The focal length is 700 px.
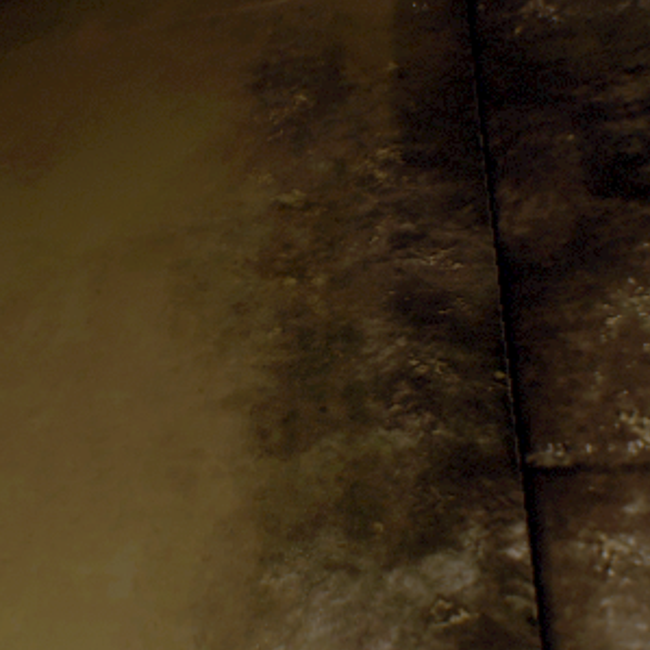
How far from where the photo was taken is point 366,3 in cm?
160

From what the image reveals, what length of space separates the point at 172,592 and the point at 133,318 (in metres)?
0.48

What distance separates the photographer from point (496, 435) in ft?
3.16

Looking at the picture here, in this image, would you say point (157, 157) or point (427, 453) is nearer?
point (427, 453)

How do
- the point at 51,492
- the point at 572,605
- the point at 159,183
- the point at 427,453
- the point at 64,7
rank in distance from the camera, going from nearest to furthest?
the point at 572,605 → the point at 427,453 → the point at 51,492 → the point at 159,183 → the point at 64,7

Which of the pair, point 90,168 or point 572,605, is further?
point 90,168

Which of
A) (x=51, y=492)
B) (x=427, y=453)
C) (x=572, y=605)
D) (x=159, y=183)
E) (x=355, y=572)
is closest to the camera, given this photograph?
(x=572, y=605)

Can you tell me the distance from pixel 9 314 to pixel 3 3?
1.28 m

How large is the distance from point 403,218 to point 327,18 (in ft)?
2.20

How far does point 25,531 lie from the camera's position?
1015mm

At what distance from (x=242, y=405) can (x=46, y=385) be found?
1.18ft

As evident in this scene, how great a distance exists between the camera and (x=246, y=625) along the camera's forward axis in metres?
0.89

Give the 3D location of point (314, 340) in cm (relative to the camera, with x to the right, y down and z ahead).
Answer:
(-2, 2, 110)

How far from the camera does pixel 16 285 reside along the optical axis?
131 cm

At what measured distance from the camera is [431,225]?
119 centimetres

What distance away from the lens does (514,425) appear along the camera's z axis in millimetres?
967

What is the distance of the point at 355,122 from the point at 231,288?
0.44m

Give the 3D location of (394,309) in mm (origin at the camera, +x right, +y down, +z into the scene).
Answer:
(105, -27, 1106)

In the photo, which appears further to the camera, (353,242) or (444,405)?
(353,242)

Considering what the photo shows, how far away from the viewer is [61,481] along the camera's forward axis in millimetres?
1050

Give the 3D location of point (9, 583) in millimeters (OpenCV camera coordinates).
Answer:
(-452, 366, 975)

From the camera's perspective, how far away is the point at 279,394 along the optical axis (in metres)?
1.06

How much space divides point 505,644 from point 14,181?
4.32 ft
